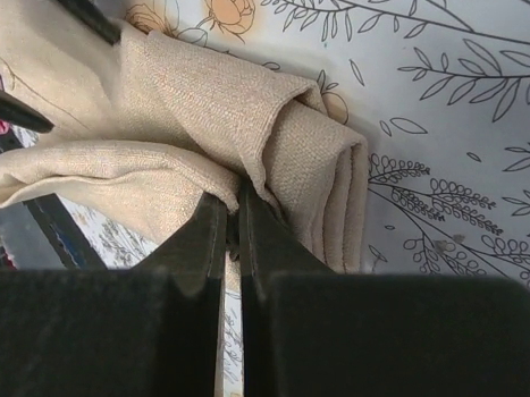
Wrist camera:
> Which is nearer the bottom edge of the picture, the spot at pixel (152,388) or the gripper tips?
the spot at pixel (152,388)
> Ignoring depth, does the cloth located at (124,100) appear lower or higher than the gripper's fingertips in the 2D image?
higher
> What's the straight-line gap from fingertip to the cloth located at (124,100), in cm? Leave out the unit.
6.9
